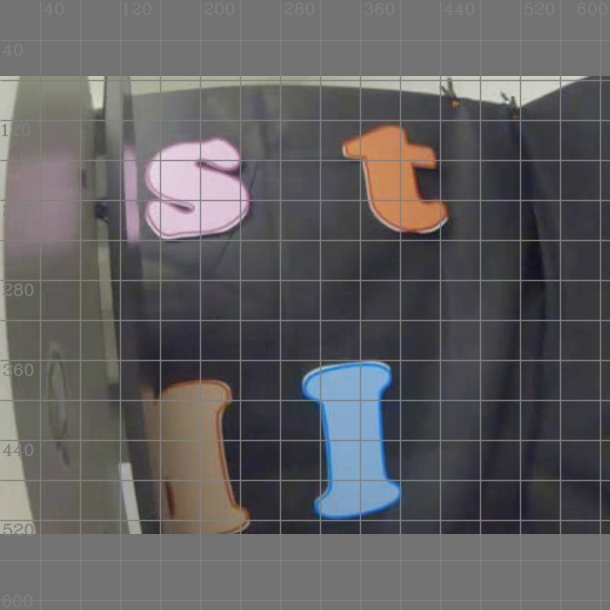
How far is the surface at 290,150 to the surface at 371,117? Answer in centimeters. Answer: About 20 cm, straight-line.
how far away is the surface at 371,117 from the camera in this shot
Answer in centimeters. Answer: Close to 94 cm.
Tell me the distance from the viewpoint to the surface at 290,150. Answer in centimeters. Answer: About 90 cm from the camera.
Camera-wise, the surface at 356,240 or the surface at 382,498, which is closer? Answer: The surface at 382,498 is closest.
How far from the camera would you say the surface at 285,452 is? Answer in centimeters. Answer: 72 cm or so.
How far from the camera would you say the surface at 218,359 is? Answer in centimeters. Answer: I'd say 75 cm.
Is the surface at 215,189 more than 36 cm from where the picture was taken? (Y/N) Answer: Y
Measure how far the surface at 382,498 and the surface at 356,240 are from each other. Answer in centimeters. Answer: Close to 47 cm.
